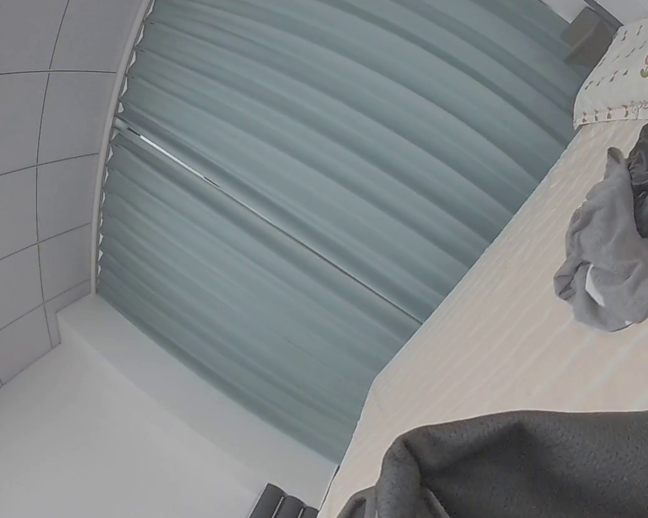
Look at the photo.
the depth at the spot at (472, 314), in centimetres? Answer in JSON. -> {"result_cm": 88.4}
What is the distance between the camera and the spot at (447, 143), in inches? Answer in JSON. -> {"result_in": 57.2}
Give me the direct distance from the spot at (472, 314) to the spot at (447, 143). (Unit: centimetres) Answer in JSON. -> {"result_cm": 92.7}
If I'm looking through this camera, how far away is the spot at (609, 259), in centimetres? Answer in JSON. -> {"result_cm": 31.5}
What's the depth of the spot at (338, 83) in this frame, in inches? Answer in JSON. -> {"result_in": 61.4}
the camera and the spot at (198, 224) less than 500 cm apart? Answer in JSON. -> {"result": true}
